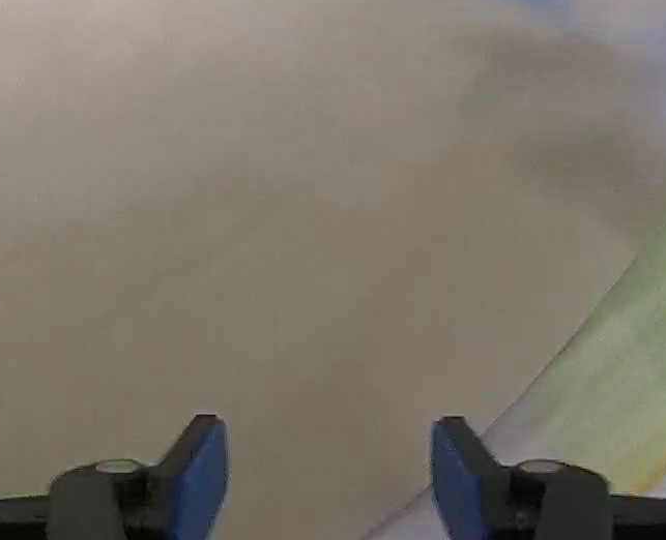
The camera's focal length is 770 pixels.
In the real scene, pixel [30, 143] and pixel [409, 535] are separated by 178 millimeters, point to point.
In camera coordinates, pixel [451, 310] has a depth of 243 millimeters.
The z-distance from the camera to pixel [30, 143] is 248 millimeters.
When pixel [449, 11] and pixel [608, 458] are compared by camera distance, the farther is pixel [449, 11].
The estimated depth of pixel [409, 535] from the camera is 209 millimeters.
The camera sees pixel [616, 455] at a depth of 229 millimeters.
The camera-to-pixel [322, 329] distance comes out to 233 millimeters.
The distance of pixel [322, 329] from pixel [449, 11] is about 160 millimeters.
